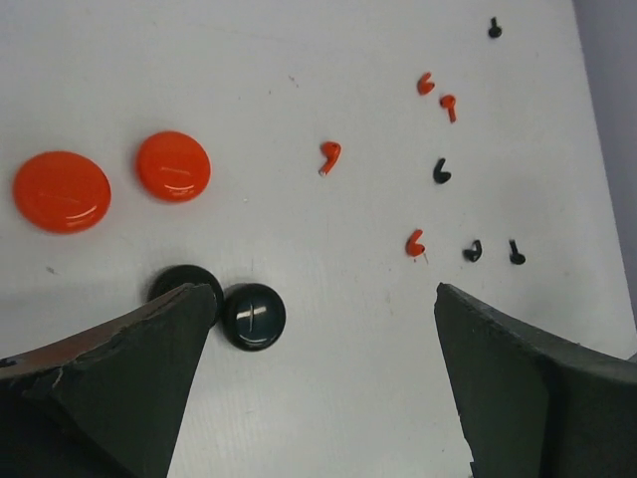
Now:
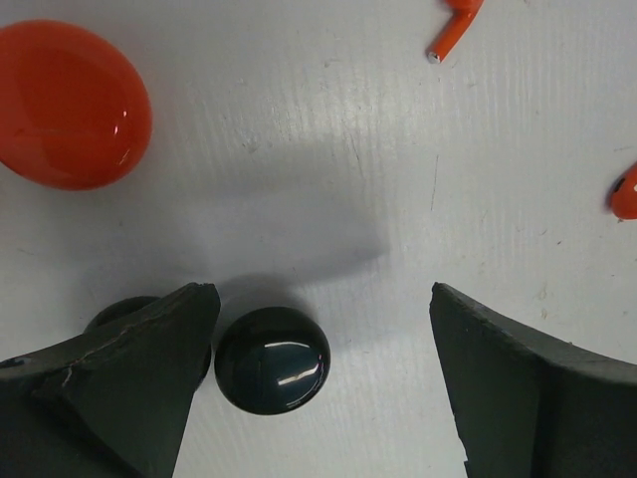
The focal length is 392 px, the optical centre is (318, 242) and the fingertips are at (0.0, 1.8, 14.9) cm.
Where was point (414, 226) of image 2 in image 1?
[319, 251]
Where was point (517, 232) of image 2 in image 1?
[369, 261]
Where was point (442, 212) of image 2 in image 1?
[332, 245]
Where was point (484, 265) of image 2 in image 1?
[357, 277]
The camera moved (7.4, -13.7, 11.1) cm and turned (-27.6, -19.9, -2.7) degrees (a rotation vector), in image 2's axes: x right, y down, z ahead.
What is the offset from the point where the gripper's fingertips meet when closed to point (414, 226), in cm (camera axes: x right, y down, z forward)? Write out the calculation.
Match in image 1: (319, 251)
Lens distortion: small
Corrected for the turn = (319, 251) rotated by (27.6, 19.9, 2.7) degrees = (478, 43)
Parallax in y = 43 - 226 = -183 px
Pixels from centre = 43 - 242 = -199 px
Depth = (focal length * move down - pixels from centre * move ahead) / parallax = (392 * (-13.7) - (-199) * 11.1) / (-183) = (-5370.4 - (-2208.9)) / (-183) = -3161.5 / (-183) = 17.3 cm
Right of the camera = (x - centre x) * depth / focal length = (414 - 318) * 17.3 / 392 = 4.2 cm
Down from the camera = (y - centre y) * depth / focal length = (226 - 242) * 17.3 / 392 = -0.7 cm
From the fingertips = (right, down, depth) - fingertips = (4.2, -0.7, 17.3) - (0.0, 1.8, 14.9) = (4.2, -2.5, 2.4) cm
If I closed now, would that point be between the fingertips? no
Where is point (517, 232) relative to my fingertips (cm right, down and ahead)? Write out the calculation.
Match in image 1: (369, 261)
Lens distortion: small
Corrected for the turn = (369, 261) rotated by (27.6, 19.9, 2.7) degrees = (542, 55)
Parallax in y = 55 - 232 = -177 px
Pixels from centre = 55 - 242 = -187 px
Depth = (focal length * move down - pixels from centre * move ahead) / parallax = (392 * (-13.7) - (-187) * 11.1) / (-177) = (-5370.4 - (-2075.7)) / (-177) = -3294.7 / (-177) = 18.6 cm
Right of the camera = (x - centre x) * depth / focal length = (517 - 318) * 18.6 / 392 = 9.4 cm
Down from the camera = (y - centre y) * depth / focal length = (232 - 242) * 18.6 / 392 = -0.5 cm
From the fingertips = (right, down, depth) - fingertips = (9.4, -0.5, 18.6) - (0.0, 1.8, 14.9) = (9.4, -2.3, 3.7) cm
If I closed now, would that point be between the fingertips? no
